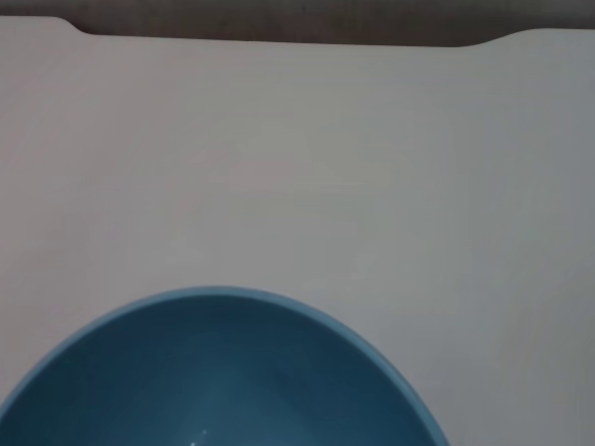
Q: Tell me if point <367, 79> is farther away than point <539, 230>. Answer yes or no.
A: yes
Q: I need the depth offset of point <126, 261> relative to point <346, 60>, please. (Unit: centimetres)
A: -8.8 centimeters
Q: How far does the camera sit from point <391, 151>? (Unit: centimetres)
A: 38.1 centimeters
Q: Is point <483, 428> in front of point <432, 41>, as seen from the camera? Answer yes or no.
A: yes
